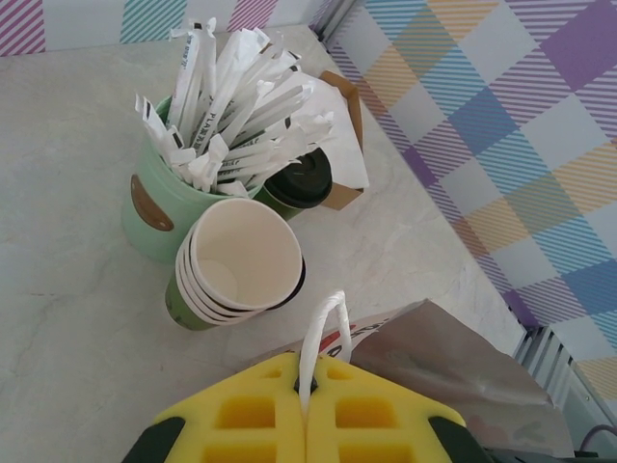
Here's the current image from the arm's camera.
Q1. Can you tell me whether point (175, 419) or the black lid @ (298, 179) is closer to the camera?
A1. point (175, 419)

Q2. What's the additional depth of point (366, 155) compared with point (355, 155)?
A2. 10.5 centimeters

Q3. what is distance between the black lid @ (298, 179) and point (366, 155)
A3. 30.4 centimeters

Q4. Looking at this photo, is point (254, 62) or point (551, 179) farther from where the picture was taken?
A4. point (551, 179)

Q5. Which is closer to the camera if you compare point (187, 249) and point (48, 235)?
A5. point (187, 249)

